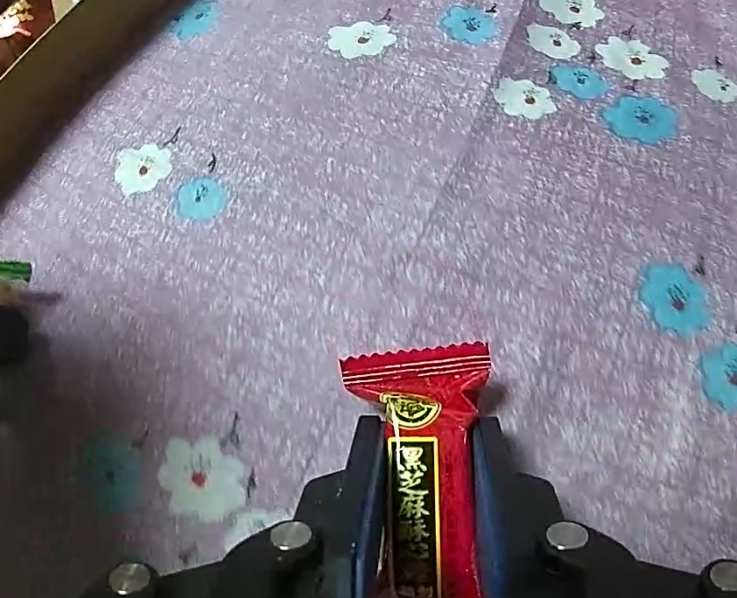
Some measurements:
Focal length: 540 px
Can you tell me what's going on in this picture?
A black gripper has its jaws around a red wrapped snack with Chinese writing on it, over a purple cloth patterned with white and blue flowers.
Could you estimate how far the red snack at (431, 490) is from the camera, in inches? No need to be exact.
4 inches
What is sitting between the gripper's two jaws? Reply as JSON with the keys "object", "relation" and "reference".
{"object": "red wrapped snack", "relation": "between", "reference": "gripper jaws"}
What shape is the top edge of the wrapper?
Zigzag, like small saw teeth
